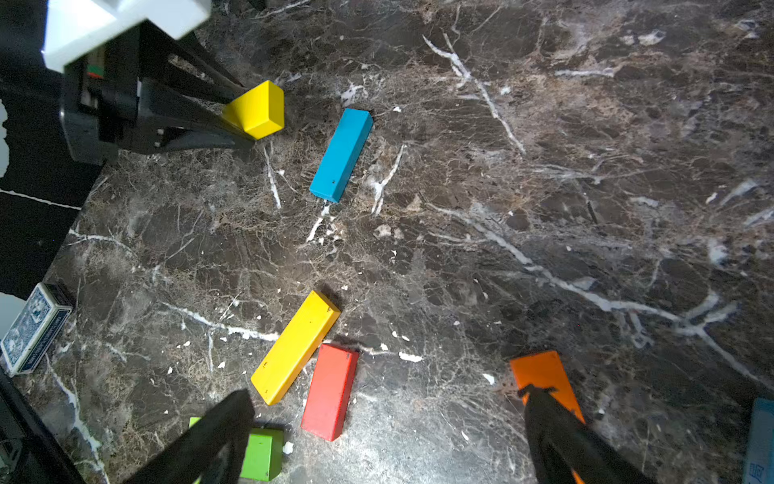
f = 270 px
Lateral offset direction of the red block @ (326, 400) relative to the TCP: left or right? left
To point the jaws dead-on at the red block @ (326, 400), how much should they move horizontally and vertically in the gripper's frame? 4.5 centimeters to the left, then 10.4 centimeters down
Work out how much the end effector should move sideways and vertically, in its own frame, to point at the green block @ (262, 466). 9.6 centimeters to the left, then 14.9 centimeters down
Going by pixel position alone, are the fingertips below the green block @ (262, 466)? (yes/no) no
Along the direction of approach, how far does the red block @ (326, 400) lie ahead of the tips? 7.6 centimeters
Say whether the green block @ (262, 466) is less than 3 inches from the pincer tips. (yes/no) no
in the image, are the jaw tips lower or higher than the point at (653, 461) higher
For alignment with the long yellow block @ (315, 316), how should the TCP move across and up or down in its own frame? 5.9 centimeters to the left, then 6.3 centimeters down
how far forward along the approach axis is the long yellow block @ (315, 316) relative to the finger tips 11.9 centimeters
